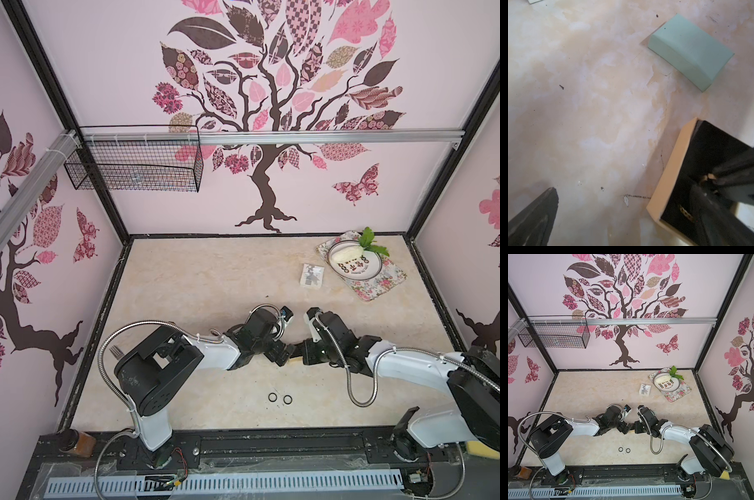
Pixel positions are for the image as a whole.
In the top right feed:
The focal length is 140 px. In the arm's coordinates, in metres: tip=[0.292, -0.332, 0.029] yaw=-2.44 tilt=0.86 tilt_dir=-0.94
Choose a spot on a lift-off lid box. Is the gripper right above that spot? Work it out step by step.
Lift-off lid box: at (669, 170)
Going straight down, the gripper lands at: (621, 192)
Offset right in the picture: about 0.039 m
Offset up in the picture: about 0.015 m
Picture right, in the arm's axes = (cos(yaw), sin(yaw)) = (cos(-2.44), sin(-2.44)) = (-0.764, -0.645)
Picture up, in the arm's axes = (-sin(yaw), cos(yaw)) = (0.645, -0.764)
Move = offset right * picture right + offset up * picture up = 0.039 * (-0.764, -0.645) + 0.015 * (0.645, -0.764) = (-0.020, -0.037) m
Goal = tip + move = (0.292, -0.332) + (-0.020, -0.037) = (0.272, -0.369) m
Distance to move = sqrt((-0.020)^2 + (-0.037)^2) = 0.042 m
Lined up (within 0.02 m)? 0.042 >= 0.02, so no
